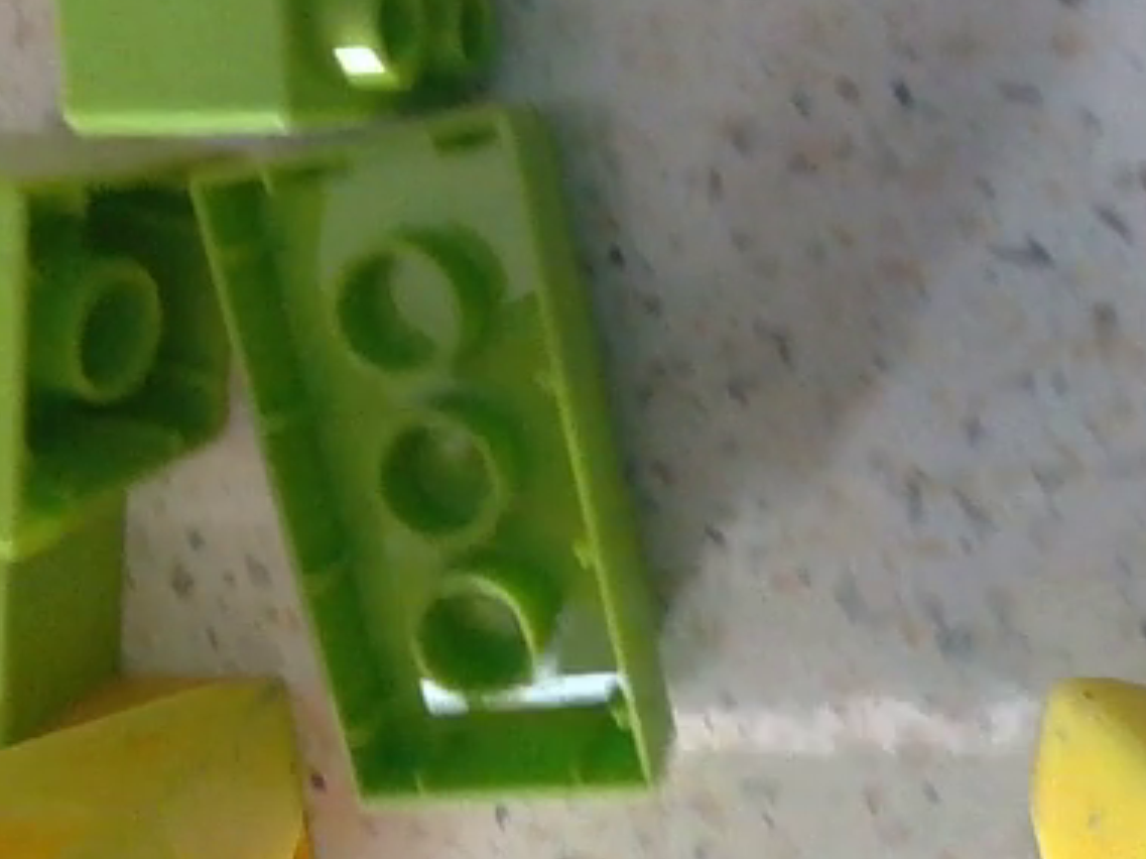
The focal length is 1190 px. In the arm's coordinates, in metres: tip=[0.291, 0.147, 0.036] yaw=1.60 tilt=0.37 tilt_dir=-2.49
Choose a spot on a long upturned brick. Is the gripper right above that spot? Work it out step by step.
Long upturned brick: at (446, 440)
Where the gripper would land: (720, 606)
Offset right in the picture ≈ -0.024 m
Offset up in the picture ≈ 0.019 m
Picture right, in the arm's axes = (cos(yaw), sin(yaw)) = (cos(1.60), sin(1.60)) = (-0.029, 1.000)
Picture up, in the arm's axes = (-sin(yaw), cos(yaw)) = (-1.000, -0.029)
Move = offset right · picture right + offset up · picture up = -0.024 · (-0.029, 1.000) + 0.019 · (-1.000, -0.029) = (-0.018, -0.025) m
Goal = tip + move = (0.291, 0.147) + (-0.018, -0.025) = (0.273, 0.122) m
Length of the move = √((-0.018)² + (-0.025)²) = 0.031 m
Lined up (within 0.02 m)? 0.031 ≥ 0.02, so no
